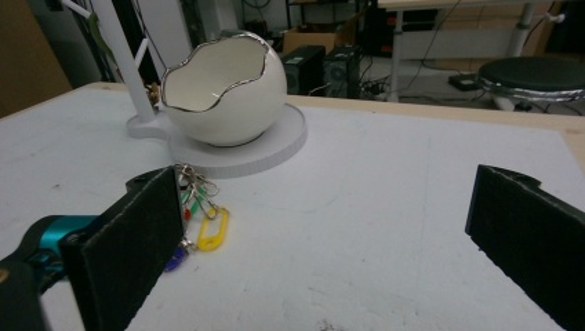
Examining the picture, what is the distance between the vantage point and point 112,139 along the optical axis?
1.334ft

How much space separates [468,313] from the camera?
174 millimetres

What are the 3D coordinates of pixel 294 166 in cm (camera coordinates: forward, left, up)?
(31.2, -0.2, -0.1)

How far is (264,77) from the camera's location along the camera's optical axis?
0.935 ft

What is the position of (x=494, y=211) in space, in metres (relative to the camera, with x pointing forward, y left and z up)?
(0.082, -0.056, -0.013)

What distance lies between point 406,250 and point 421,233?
0.021 metres

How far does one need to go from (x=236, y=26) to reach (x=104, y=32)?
107.89 inches

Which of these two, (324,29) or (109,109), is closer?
(109,109)

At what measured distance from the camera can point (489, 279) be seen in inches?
7.50

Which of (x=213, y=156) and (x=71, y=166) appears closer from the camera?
(x=213, y=156)

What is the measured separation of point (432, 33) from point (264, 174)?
1940mm

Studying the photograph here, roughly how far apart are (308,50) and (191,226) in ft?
5.647

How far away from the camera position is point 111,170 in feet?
1.117

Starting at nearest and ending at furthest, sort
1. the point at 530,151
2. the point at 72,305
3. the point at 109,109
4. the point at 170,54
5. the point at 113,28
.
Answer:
the point at 72,305 → the point at 530,151 → the point at 113,28 → the point at 109,109 → the point at 170,54

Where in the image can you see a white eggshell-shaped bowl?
(224, 90)

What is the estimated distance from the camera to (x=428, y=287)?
190mm

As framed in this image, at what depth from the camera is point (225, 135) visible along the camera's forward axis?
30.1 cm

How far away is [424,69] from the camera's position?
2328 millimetres
